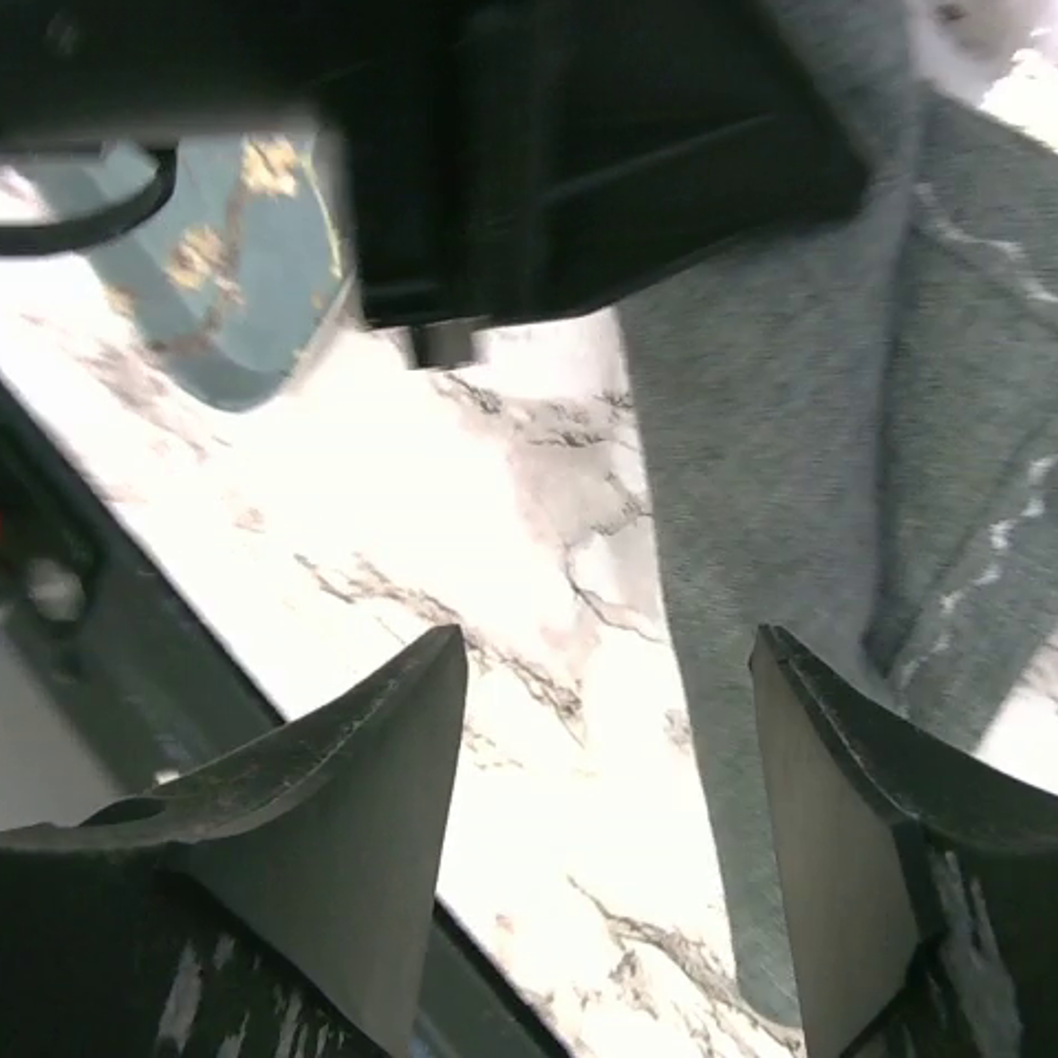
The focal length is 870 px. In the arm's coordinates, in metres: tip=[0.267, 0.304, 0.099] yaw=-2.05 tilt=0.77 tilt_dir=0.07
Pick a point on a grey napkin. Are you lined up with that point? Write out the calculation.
Grey napkin: at (909, 413)
Going straight down, the gripper lands at: (709, 578)
Offset right in the image ≈ 0.033 m
Offset up in the image ≈ 0.033 m
Image right, in the arm's axes = (cos(yaw), sin(yaw)) = (cos(-2.05), sin(-2.05)) = (-0.461, -0.887)
Image up, in the arm's axes = (-sin(yaw), cos(yaw)) = (0.887, -0.461)
Move = offset right × image right + offset up × image up = 0.033 × (-0.461, -0.887) + 0.033 × (0.887, -0.461) = (0.014, -0.044) m
Goal = tip + move = (0.267, 0.304) + (0.014, -0.044) = (0.281, 0.260) m
Distance to move = √(0.014² + (-0.044)²) = 0.046 m
Lined up (within 0.02 m)? 0.046 ≥ 0.02, so no
